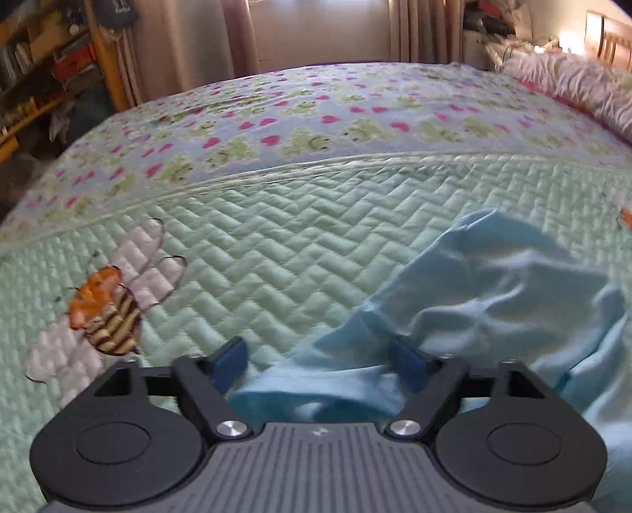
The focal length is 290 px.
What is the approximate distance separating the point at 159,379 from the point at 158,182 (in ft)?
1.01

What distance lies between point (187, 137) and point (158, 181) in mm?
147

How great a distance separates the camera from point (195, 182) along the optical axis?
0.978 feet

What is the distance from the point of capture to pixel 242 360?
13.0 centimetres

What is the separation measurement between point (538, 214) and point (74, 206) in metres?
0.58

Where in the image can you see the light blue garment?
(494, 284)

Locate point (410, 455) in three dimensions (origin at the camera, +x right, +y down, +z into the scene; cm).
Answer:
(1.9, 3.9, 5.1)

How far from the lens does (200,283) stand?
0.19 m

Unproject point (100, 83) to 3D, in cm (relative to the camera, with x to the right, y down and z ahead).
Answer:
(-121.6, -104.5, 102.9)

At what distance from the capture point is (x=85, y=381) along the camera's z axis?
141 millimetres

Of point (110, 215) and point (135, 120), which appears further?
point (135, 120)

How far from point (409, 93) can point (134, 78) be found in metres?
1.62

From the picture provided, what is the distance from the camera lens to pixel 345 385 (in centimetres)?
12.1

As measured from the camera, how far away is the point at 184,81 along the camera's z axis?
1.27 m

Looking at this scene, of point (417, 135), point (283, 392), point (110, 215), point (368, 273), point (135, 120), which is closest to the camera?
point (283, 392)

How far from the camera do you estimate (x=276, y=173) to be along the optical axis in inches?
11.31

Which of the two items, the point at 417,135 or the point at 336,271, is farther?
the point at 417,135

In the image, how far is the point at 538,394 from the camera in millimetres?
66
